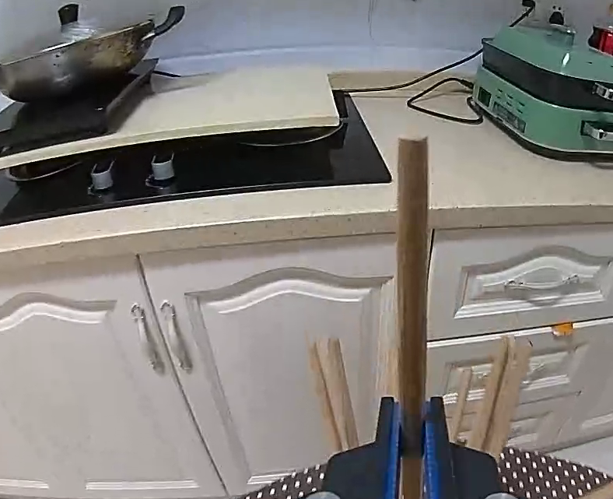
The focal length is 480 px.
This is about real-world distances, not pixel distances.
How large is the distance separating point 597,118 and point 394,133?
13.54 inches

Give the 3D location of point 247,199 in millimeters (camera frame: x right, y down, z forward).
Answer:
(-77, -65, 622)

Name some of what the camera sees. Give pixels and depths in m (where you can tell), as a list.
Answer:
- brown stick (413, 247)
- counter (253, 208): 0.607 m
- black stove (221, 166): 0.699 m

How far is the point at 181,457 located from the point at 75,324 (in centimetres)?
37.3

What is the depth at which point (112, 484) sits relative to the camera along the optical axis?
0.924 metres

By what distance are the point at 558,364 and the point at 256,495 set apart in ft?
2.256

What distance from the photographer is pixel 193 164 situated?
0.708 m

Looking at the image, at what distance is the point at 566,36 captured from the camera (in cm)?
72.4

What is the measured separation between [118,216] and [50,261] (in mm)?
116

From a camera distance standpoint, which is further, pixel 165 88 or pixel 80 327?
pixel 165 88

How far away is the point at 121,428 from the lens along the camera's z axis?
808 millimetres

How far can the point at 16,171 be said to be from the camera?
0.746m

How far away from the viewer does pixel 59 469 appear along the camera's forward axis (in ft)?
2.898

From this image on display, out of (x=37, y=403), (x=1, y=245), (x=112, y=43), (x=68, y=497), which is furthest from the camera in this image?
(x=68, y=497)

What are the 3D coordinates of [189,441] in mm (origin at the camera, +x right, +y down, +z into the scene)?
(-234, 351, 839)

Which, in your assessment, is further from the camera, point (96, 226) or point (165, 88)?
point (165, 88)

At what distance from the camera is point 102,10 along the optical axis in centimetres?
90.6

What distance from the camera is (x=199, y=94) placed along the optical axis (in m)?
0.786
